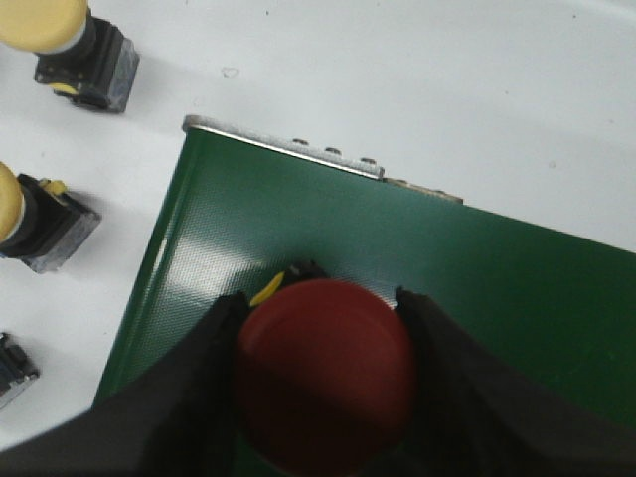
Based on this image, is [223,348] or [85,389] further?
[85,389]

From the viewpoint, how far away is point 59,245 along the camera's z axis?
0.747ft

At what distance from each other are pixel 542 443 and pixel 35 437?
0.218ft

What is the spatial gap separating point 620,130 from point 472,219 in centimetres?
14.4

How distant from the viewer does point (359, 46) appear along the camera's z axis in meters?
0.270

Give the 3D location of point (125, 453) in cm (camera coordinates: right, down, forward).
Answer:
(-2.4, 2.9, 6.0)

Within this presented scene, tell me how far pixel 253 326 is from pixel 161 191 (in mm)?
169

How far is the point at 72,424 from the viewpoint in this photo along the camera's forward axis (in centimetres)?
6.8

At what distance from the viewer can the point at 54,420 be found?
23.5cm

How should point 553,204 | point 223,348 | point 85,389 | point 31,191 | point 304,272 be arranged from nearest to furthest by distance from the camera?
point 223,348 → point 304,272 → point 31,191 → point 85,389 → point 553,204

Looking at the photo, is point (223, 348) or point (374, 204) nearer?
point (223, 348)

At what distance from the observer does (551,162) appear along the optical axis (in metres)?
0.265

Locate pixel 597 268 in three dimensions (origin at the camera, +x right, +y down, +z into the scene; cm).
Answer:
(10.6, 2.0, 18.7)

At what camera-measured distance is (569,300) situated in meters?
0.185

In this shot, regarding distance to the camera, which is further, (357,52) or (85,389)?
(357,52)

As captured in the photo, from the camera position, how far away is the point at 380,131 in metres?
0.263

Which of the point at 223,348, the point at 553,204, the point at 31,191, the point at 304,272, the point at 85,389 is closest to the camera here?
the point at 223,348

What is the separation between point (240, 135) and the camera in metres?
0.187

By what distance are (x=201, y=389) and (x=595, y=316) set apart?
16.0 cm

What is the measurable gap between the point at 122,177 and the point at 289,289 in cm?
17.9

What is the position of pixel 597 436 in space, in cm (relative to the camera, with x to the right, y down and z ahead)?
(3.6, 2.9, 6.4)

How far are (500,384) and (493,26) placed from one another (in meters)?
0.248

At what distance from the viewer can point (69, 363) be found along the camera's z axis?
0.783 ft
